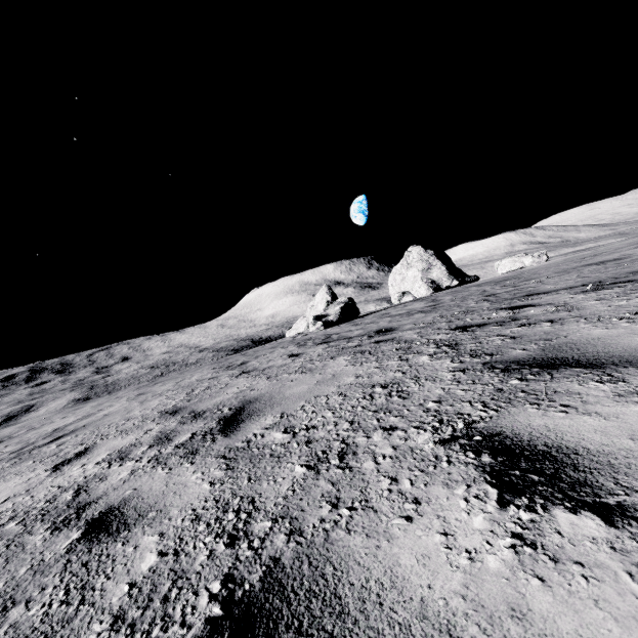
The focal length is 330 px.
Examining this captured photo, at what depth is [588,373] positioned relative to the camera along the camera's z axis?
182 centimetres

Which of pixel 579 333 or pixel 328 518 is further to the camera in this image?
pixel 579 333

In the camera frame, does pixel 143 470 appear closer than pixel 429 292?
Yes

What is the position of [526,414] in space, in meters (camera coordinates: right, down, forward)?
(1.01, 0.46, 1.59)

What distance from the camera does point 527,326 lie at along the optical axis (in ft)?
11.1

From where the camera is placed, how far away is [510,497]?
43.4 inches

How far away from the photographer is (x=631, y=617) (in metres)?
0.68

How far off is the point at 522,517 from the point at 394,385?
158cm

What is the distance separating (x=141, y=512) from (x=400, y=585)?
1.43 meters

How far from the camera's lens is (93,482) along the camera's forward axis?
2408 mm

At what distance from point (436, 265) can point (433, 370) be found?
102 ft

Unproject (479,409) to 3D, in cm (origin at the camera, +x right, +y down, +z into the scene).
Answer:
(87, 49, 178)

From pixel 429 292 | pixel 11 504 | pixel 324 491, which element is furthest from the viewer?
pixel 429 292

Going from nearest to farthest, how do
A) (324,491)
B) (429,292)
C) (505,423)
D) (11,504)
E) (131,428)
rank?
(324,491), (505,423), (11,504), (131,428), (429,292)

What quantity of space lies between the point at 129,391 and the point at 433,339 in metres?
10.6

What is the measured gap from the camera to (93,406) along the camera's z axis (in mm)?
9669

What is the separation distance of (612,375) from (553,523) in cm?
118

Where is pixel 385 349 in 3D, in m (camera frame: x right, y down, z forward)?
(0.87, 0.41, 4.30)

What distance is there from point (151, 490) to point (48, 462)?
8.74ft

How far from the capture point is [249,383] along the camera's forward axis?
486 centimetres

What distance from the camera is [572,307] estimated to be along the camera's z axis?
144 inches

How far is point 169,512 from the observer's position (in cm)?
162

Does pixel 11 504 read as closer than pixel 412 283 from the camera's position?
Yes
